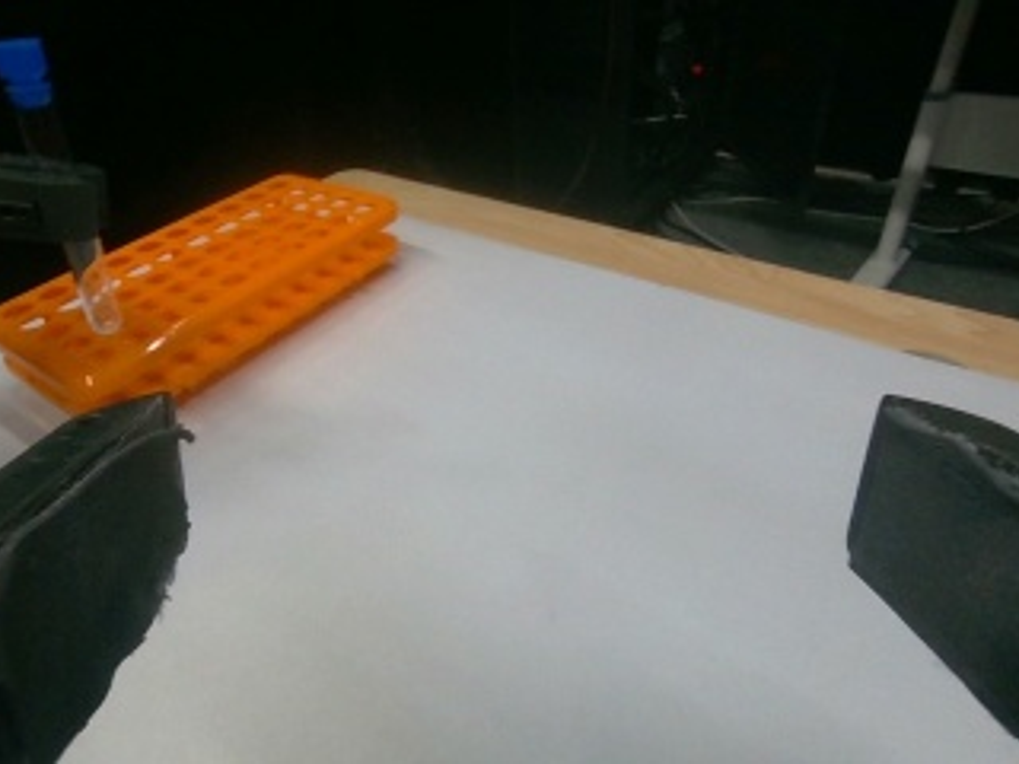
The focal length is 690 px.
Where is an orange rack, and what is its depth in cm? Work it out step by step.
Pixel: (237, 272)
Opposite edges: (30, 381), (395, 207)
Size in the image = sqrt((395 - 30)^2 + (381 - 207)^2) = 404 px
Real size: about 24.4 cm
Distance from the camera = focal length * real size / size in the image = 690 * 24.4 / 404 = 41.7 cm
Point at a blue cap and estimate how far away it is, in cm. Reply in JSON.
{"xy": [17, 55], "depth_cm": 23.8}
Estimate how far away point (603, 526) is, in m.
0.294
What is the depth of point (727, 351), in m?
0.382
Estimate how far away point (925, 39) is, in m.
1.594
